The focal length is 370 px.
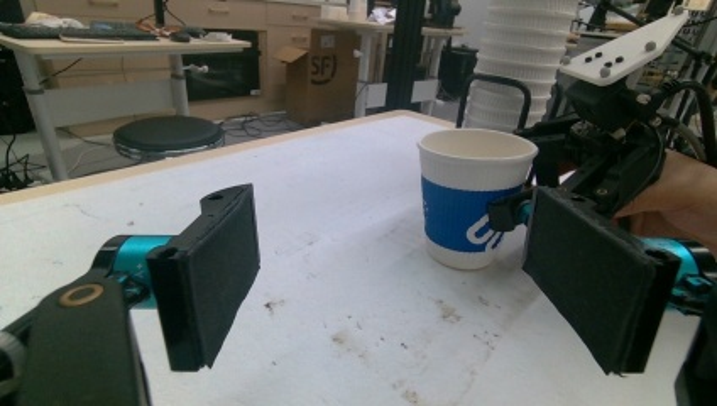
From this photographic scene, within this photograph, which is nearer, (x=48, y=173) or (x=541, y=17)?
(x=541, y=17)

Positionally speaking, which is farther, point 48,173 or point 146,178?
point 48,173

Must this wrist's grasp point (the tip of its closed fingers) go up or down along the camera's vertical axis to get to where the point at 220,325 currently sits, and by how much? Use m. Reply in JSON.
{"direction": "down", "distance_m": 0.019}

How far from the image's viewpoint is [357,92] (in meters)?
2.41

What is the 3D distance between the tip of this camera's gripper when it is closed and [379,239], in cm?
20.2

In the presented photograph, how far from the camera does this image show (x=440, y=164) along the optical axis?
250 millimetres

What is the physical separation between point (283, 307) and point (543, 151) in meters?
0.23

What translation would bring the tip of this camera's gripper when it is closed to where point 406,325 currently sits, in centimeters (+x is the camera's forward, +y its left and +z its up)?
(11.6, -2.0, -6.9)

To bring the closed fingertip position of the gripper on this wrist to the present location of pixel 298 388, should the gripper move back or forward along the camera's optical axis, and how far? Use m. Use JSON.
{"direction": "forward", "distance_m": 0.073}

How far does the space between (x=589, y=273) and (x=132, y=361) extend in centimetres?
8.6

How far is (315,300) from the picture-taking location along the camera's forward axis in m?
0.24

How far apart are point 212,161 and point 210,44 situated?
1.24 m

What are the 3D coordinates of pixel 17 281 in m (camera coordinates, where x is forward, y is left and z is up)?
(0.235, 0.220, -0.051)

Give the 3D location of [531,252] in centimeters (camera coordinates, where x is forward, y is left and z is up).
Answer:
(10.7, -5.1, -1.5)

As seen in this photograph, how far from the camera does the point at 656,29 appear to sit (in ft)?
0.77

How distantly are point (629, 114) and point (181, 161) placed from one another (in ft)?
1.40

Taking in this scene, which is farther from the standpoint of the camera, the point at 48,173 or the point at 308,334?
the point at 48,173

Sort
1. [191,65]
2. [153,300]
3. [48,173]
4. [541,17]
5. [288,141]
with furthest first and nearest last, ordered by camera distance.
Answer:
[191,65] → [48,173] → [288,141] → [541,17] → [153,300]

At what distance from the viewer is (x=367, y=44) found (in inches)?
89.58

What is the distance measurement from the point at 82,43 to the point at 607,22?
197.3cm

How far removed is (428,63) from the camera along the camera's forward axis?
2923mm

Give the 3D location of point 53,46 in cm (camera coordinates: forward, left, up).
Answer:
(106.4, 89.2, 45.6)

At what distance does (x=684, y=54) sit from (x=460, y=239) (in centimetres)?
170.4

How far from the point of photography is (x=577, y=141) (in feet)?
0.90

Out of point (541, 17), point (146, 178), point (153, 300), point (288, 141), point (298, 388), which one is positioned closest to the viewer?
point (153, 300)

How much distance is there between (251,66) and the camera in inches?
105.50

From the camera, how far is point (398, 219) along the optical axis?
0.35 m
